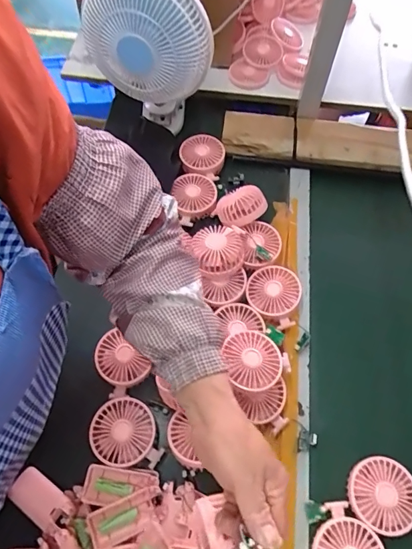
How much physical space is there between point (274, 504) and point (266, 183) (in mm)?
656

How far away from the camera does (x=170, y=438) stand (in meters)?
0.58

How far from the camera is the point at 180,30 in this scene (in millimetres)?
618

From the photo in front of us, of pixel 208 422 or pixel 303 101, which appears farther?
pixel 303 101

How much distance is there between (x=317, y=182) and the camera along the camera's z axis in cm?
86.0

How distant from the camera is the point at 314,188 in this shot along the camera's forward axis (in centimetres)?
86.7

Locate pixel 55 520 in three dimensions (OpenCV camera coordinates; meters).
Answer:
(-0.191, 0.312, 0.544)

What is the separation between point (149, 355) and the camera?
378 mm

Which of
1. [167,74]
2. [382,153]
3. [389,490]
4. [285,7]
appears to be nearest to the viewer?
[389,490]

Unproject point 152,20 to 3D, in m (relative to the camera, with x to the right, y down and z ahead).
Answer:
(-0.079, -0.376, 0.607)

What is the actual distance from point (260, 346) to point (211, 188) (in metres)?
0.33

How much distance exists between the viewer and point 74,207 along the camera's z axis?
327 mm

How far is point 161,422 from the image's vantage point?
2.068ft

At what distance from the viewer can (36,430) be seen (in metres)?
0.48

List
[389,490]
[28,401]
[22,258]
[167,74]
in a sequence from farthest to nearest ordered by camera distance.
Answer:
[167,74], [389,490], [28,401], [22,258]

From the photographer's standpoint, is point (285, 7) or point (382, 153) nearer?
point (382, 153)

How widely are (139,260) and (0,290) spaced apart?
0.14 meters

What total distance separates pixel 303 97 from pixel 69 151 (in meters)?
0.75

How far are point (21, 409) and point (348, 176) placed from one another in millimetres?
716

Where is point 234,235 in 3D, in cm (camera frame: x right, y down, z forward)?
(4.7, -6.4, 68.8)

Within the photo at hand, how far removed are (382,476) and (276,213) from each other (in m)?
0.47

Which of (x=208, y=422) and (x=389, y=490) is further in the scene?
(x=389, y=490)

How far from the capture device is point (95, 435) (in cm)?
58.9
